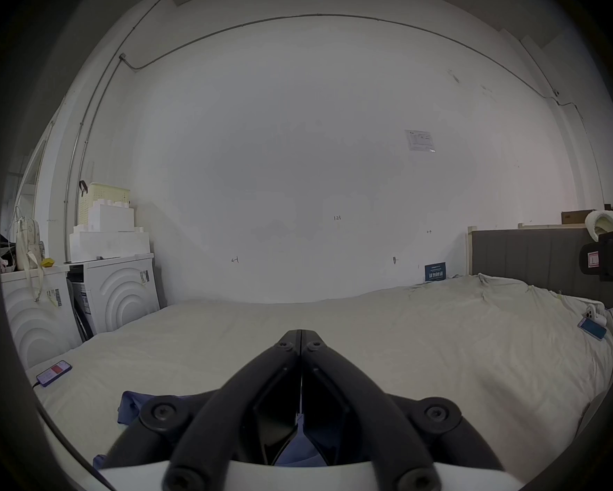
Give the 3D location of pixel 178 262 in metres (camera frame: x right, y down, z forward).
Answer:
(-0.892, 0.117, 1.186)

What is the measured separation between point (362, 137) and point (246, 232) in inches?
37.74

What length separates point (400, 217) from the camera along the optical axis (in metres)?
1.138

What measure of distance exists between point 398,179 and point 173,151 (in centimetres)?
161.9

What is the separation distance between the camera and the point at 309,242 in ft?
3.792

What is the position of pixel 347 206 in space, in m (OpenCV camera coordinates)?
(0.243, -0.229, 1.144)

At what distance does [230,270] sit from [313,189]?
717 millimetres

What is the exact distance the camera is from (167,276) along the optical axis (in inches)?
46.99

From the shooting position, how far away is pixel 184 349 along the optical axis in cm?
53.0

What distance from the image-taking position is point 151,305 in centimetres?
98.5

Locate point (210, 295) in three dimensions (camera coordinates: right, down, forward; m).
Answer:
(-0.634, 0.331, 1.184)

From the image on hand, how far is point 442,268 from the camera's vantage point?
113.8 cm

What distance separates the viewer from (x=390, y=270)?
115.0cm

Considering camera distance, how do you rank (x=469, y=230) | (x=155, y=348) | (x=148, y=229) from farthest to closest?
(x=148, y=229), (x=469, y=230), (x=155, y=348)

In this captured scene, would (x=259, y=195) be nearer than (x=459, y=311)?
No

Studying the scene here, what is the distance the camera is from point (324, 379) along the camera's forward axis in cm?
6.7

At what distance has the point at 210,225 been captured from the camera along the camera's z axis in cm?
116.9

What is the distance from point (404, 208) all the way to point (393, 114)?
0.692 m

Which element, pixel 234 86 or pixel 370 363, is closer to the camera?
pixel 370 363

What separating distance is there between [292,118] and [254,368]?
138.7 centimetres

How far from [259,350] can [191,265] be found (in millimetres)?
903

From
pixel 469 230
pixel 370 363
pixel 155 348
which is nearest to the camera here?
pixel 370 363
